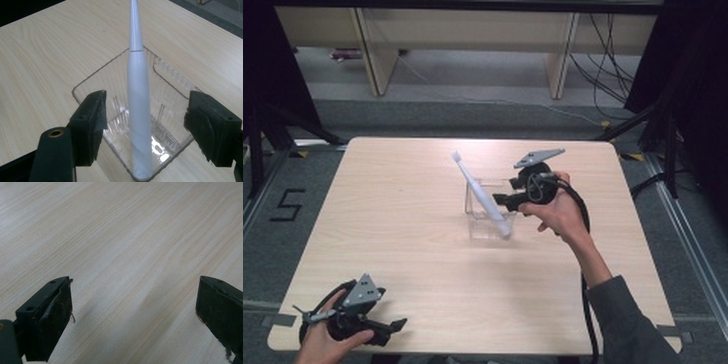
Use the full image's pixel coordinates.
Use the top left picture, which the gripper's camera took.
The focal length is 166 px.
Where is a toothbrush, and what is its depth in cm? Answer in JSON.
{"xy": [138, 99], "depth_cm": 17.4}
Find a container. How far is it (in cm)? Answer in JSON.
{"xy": [96, 80], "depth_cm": 17.7}
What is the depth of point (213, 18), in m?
1.297
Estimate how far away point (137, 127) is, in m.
0.180
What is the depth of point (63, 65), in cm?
32.6
